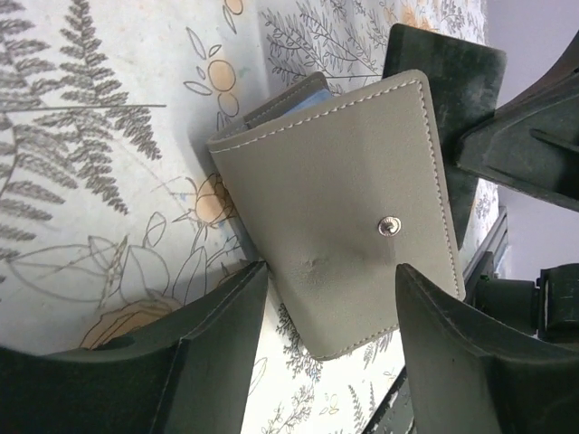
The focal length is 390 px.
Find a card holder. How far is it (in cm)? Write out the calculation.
Location: (330, 169)
Edges: (257, 247), (441, 162)
Span in the image = √((441 - 257)² + (247 - 162)²) = 203 px
True span ≈ 7.2 cm
Depth = focal length × true span / span in the image = 390 × 7.2 / 203 = 13.8 cm
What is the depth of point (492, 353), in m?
0.07
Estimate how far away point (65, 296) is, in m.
0.09
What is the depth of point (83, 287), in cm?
9.7
